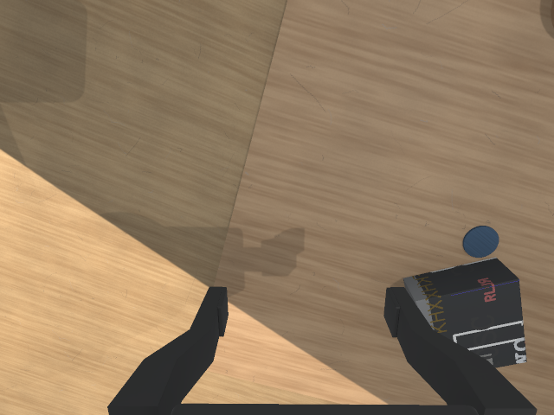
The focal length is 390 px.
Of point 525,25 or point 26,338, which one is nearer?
point 525,25

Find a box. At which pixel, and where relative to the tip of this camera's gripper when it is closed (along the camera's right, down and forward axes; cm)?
(474, 309), offset (11.6, 2.5, 8.2)

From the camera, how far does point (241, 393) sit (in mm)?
328

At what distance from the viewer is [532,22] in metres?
0.223

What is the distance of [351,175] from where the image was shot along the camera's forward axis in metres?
0.257

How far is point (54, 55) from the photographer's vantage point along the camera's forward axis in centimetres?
24.1

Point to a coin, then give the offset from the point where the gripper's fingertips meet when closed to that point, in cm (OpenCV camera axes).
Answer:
[480,241], offset (12.8, -1.8, 9.7)

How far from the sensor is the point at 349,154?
0.252m

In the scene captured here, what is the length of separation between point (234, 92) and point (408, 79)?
0.107 m

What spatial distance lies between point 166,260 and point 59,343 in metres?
0.123

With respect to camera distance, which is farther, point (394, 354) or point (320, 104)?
point (394, 354)

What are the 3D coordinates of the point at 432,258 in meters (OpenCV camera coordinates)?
(0.110, 0.036, 0.276)

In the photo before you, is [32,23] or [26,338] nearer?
[32,23]

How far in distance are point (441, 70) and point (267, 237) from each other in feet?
0.503

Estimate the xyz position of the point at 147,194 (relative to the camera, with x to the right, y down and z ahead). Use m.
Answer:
(-0.090, -0.009, 0.270)

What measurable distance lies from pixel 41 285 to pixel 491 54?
13.73 inches

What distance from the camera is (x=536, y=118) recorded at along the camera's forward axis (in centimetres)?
24.1

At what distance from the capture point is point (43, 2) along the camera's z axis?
23.0 cm

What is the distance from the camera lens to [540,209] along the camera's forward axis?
26.1 cm
